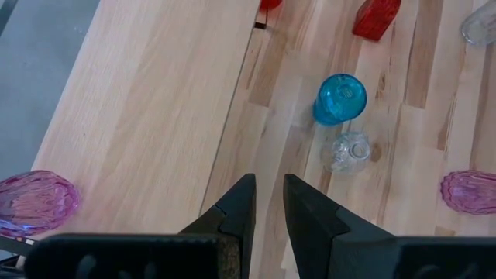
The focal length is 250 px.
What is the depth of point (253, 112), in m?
0.440
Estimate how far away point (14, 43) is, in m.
1.368
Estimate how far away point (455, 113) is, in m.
0.438
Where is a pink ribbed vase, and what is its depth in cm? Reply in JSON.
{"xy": [39, 196], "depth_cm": 22.5}
